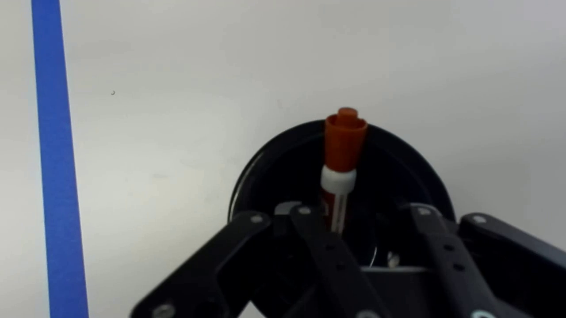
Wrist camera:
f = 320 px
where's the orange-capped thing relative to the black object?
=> inside the black container
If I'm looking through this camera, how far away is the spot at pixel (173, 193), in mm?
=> 239 mm
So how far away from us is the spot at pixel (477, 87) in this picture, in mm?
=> 274 mm
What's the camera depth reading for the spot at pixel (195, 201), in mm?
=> 238 mm
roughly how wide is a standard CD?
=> A standard CD is about 12 cm across.
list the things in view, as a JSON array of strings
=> ["orange-red and white marker-like object", "round black container", "dark gripper fingers", "blue strip", "white surface"]
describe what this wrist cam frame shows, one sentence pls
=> A dark gripper is over a round black container on a white surface, with an orange-red and white marker-like object standing in the container and a blue strip off to the left.
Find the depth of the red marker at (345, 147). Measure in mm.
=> 143 mm
